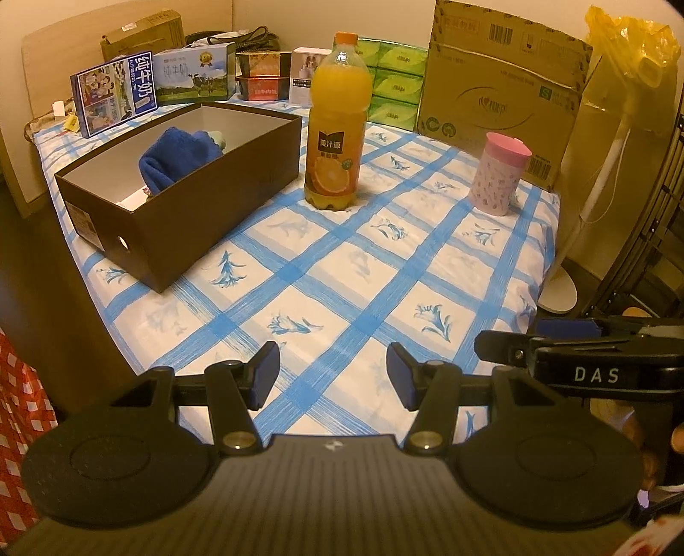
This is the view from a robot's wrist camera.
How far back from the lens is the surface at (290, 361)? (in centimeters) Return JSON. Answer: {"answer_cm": 31.1}
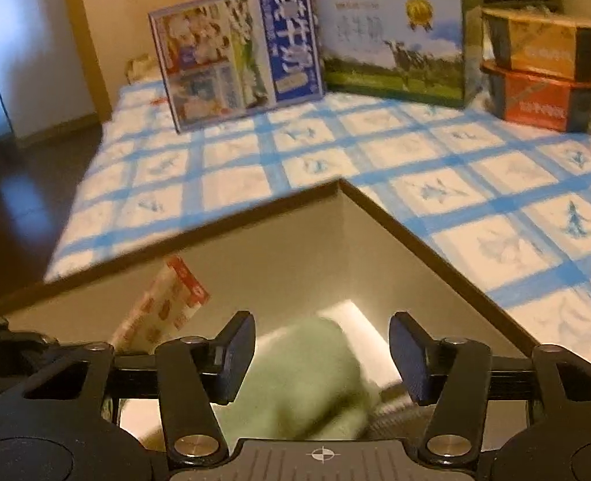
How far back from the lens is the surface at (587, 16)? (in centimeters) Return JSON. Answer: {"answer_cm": 96.3}
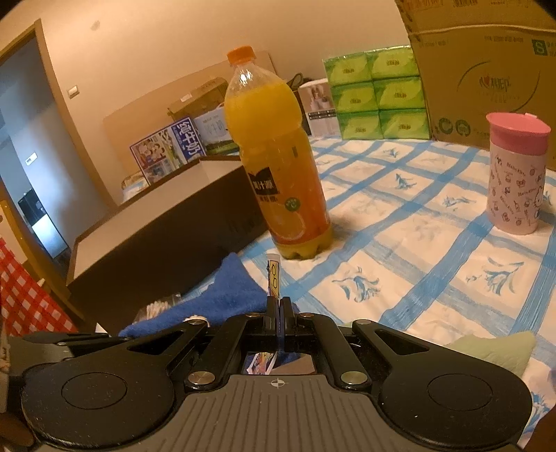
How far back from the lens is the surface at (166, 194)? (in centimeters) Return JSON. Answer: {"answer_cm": 54.2}
